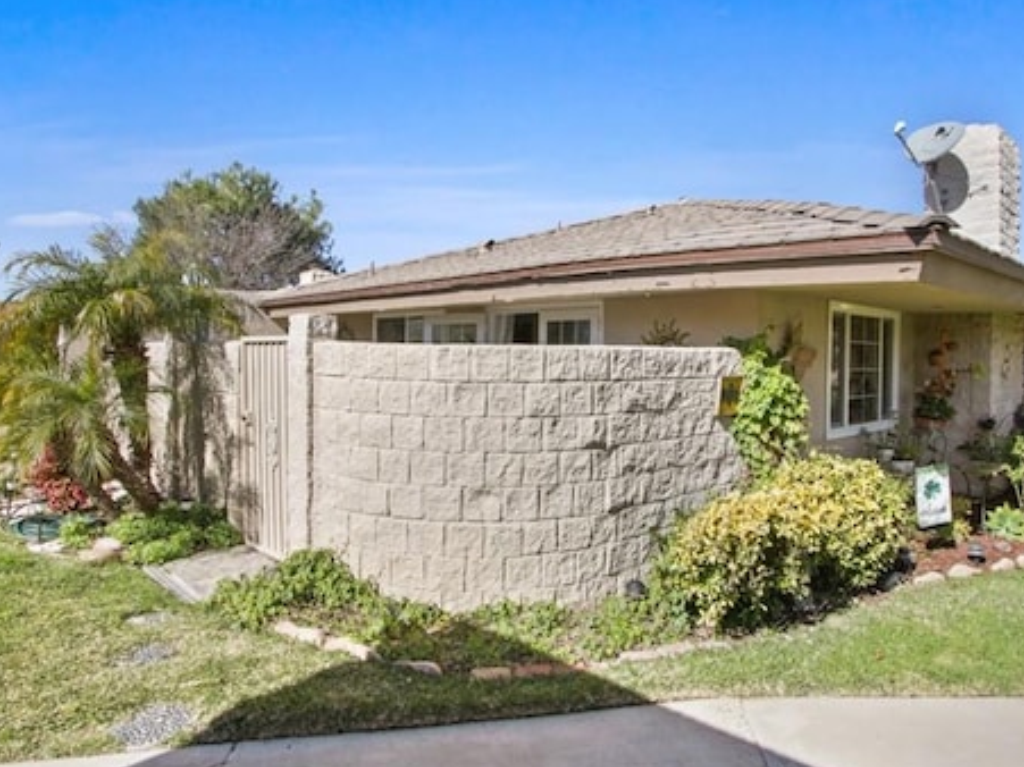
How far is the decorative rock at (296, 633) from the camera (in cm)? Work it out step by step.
Edge pixels: (273, 626), (325, 640)
Actual size: about 40.2 cm
Size in the image = sqrt((325 - 273)^2 + (640 - 626)^2) = 54 px
Focal length: about 730 px
Depth = focal length * actual size / size in the image = 730 * 40.2 / 54 = 543.4 cm
